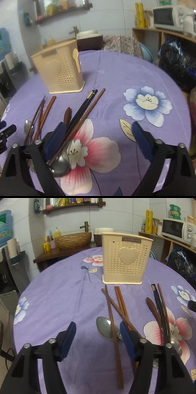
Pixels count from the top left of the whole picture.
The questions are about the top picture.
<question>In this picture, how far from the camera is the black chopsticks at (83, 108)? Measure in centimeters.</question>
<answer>22.6 cm</answer>
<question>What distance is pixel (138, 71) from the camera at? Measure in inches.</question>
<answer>13.2 in</answer>
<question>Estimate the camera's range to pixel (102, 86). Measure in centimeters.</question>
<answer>29.6 cm</answer>
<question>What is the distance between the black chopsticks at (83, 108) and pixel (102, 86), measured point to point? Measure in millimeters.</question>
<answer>107 mm</answer>
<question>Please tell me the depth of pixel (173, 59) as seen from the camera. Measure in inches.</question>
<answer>16.5 in</answer>
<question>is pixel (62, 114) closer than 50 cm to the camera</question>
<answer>yes</answer>
